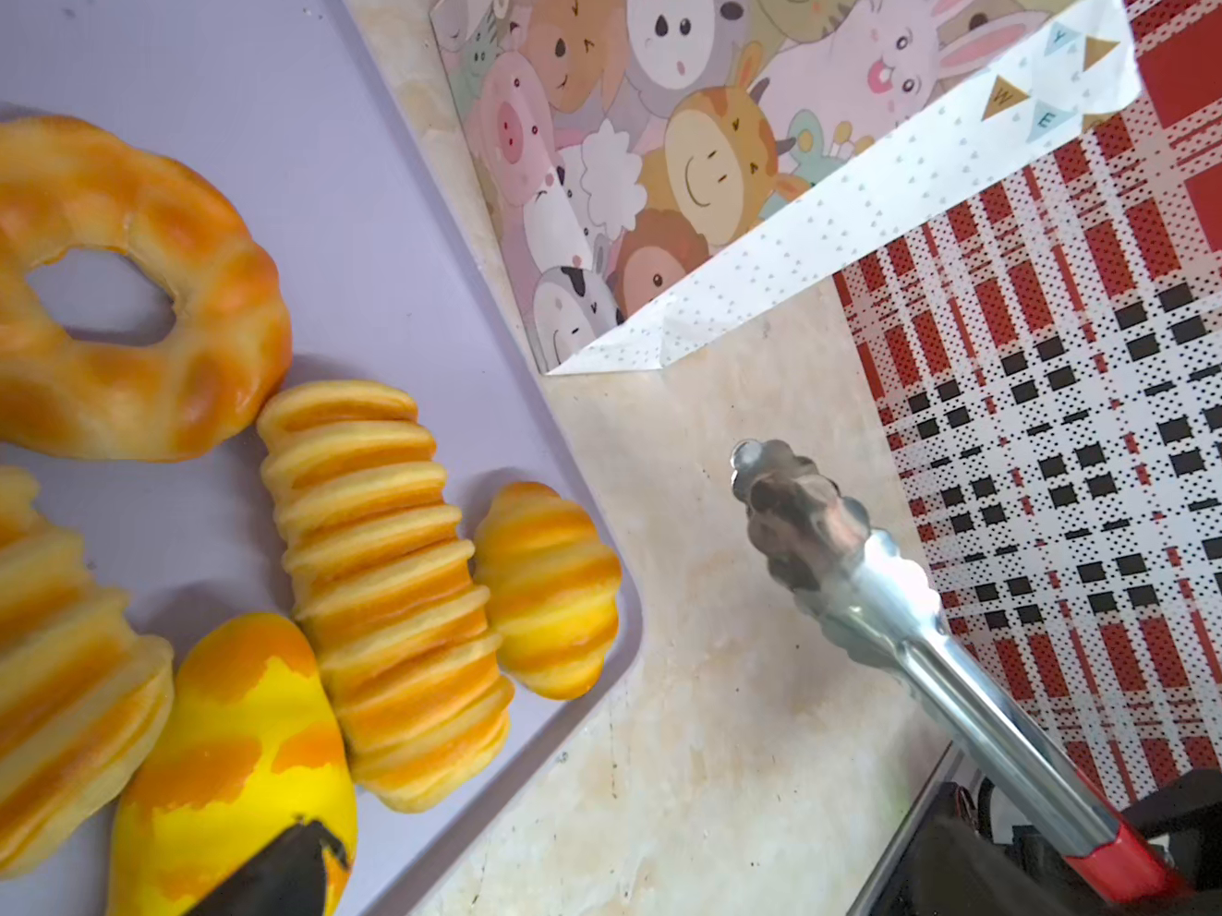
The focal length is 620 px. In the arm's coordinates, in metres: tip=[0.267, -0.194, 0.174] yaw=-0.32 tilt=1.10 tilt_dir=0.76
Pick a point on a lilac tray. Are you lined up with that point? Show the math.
Lilac tray: pixel (212, 59)
Going straight down, the gripper lands at: (271, 844)
Gap right in the picture: about -0.086 m
Gap up in the picture: about 0.274 m
Picture right, in the arm's axes = (cos(yaw), sin(yaw)) = (cos(-0.32), sin(-0.32)) = (0.949, -0.315)
Picture up, in the arm's axes = (-sin(yaw), cos(yaw)) = (0.315, 0.949)
Move = gap right * picture right + gap up * picture up = -0.086 * (0.949, -0.315) + 0.274 * (0.315, 0.949) = (0.005, 0.287) m
Target = tip + move = (0.267, -0.194) + (0.005, 0.287) = (0.272, 0.093) m
Distance to move = sqrt(0.005^2 + 0.287^2) = 0.287 m
Lined up (within 0.02 m)? 0.287 >= 0.02, so no
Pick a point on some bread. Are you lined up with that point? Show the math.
Bread: pixel (391, 601)
Going straight down, the gripper lands at: (271, 844)
Gap right in the picture: about 0.011 m
Gap up in the picture: about 0.069 m
Picture right, in the arm's axes = (cos(yaw), sin(yaw)) = (cos(-0.32), sin(-0.32)) = (0.949, -0.315)
Picture up, in the arm's axes = (-sin(yaw), cos(yaw)) = (0.315, 0.949)
Move = gap right * picture right + gap up * picture up = 0.011 * (0.949, -0.315) + 0.069 * (0.315, 0.949) = (0.032, 0.062) m
Target = tip + move = (0.267, -0.194) + (0.032, 0.062) = (0.299, -0.132) m
Distance to move = sqrt(0.032^2 + 0.062^2) = 0.070 m
Lined up (within 0.02 m)? 0.070 >= 0.02, so no
